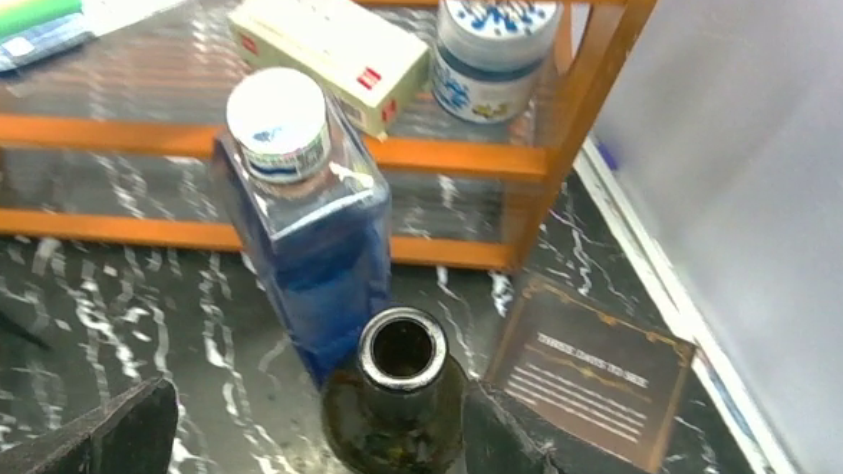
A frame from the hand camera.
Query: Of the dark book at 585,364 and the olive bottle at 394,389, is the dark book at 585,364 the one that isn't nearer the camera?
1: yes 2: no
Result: 1
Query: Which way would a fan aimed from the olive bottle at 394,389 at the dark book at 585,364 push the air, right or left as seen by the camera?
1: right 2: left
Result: 1
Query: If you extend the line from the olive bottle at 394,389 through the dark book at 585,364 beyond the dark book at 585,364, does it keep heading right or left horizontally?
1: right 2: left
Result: 1
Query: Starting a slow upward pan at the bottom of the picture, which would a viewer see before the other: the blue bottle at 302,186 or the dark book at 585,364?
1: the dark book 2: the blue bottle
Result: 1
